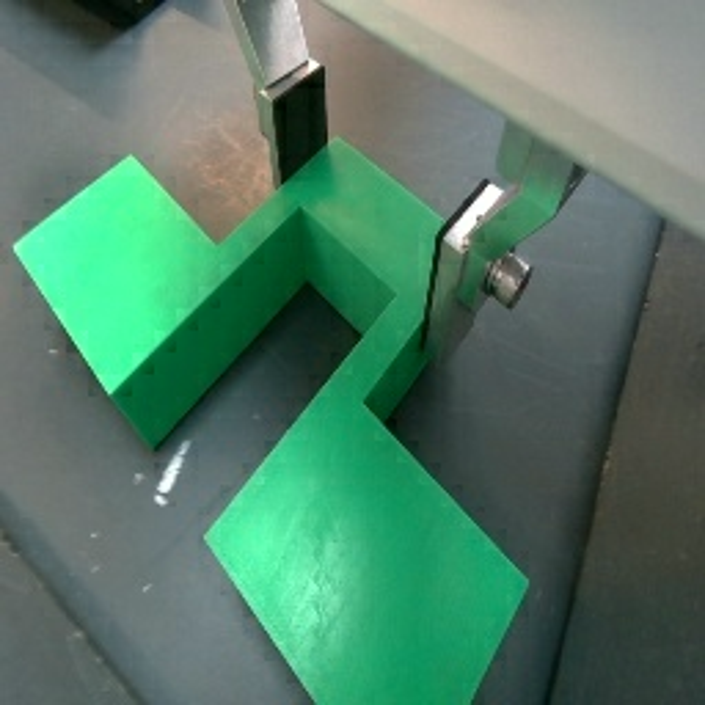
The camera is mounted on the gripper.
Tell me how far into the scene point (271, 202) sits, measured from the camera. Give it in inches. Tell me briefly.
Depth: 6.1 inches.
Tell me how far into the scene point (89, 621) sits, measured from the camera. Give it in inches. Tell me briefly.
Depth: 4.8 inches.
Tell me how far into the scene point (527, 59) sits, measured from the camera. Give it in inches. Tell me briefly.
Depth: 2.5 inches.
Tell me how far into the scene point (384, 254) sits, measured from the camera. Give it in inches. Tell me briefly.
Depth: 5.7 inches.
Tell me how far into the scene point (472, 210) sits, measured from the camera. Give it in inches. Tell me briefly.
Depth: 4.5 inches.
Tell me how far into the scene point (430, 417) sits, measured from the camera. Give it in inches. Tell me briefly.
Depth: 5.7 inches.
